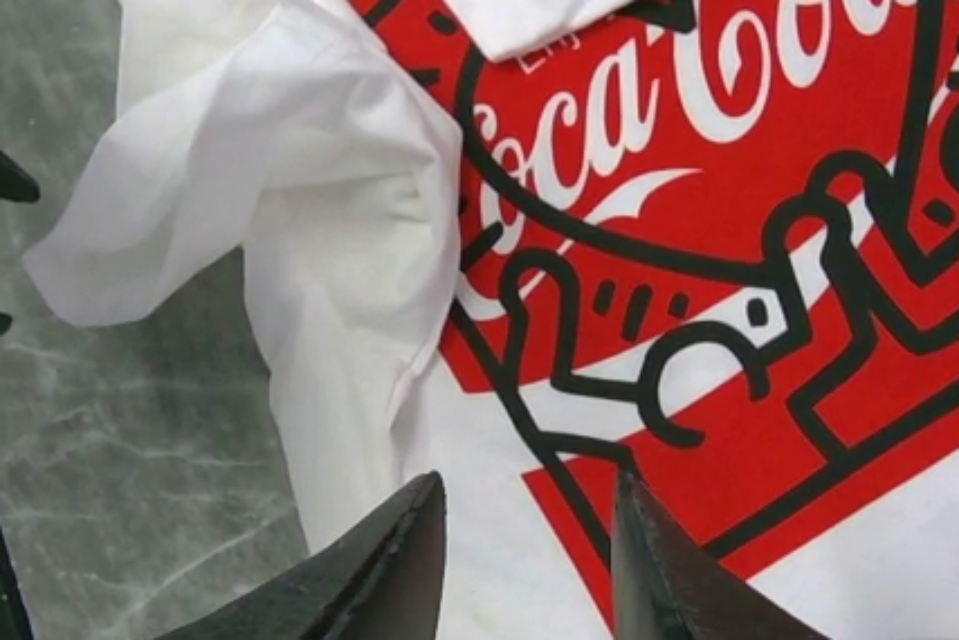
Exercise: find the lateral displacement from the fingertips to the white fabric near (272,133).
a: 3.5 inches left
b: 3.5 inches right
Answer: a
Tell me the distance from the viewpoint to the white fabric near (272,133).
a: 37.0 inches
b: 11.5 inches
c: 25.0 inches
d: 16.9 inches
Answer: b
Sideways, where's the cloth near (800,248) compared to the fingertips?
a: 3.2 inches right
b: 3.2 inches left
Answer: a
